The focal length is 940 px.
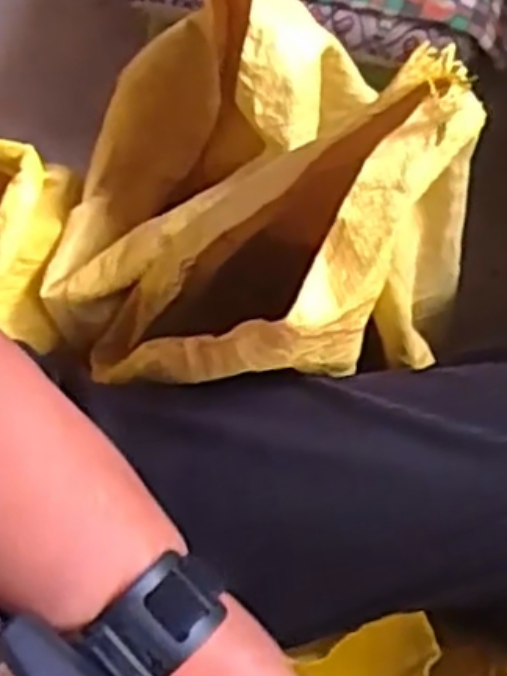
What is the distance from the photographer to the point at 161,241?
60.1 cm

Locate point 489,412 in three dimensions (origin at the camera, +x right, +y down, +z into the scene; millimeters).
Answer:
(111, 35, 444)

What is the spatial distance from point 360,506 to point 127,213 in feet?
1.153

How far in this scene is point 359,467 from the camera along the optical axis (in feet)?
1.469

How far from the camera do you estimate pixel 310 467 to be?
45.5cm

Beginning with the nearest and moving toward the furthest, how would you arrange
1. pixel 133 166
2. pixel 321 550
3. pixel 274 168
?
1. pixel 321 550
2. pixel 274 168
3. pixel 133 166

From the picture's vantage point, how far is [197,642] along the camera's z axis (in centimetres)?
37.8

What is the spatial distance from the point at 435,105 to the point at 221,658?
0.240 m

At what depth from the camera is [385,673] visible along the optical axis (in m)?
0.553

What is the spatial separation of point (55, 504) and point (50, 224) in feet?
1.041

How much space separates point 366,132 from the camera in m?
0.427

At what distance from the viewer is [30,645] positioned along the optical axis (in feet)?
1.191

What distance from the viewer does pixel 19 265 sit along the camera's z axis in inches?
24.94

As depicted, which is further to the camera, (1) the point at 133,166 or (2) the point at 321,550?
(1) the point at 133,166

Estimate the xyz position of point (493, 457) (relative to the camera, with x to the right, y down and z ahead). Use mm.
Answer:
(110, 54, 433)

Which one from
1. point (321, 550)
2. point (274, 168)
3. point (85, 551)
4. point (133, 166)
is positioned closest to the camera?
point (85, 551)

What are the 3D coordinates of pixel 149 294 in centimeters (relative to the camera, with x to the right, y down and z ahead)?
(-6.7, -2.9, 61.2)

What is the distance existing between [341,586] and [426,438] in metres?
0.081

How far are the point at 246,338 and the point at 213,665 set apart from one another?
0.155 meters

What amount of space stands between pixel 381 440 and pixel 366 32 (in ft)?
1.353

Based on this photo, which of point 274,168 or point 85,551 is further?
point 274,168

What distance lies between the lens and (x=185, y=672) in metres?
0.375
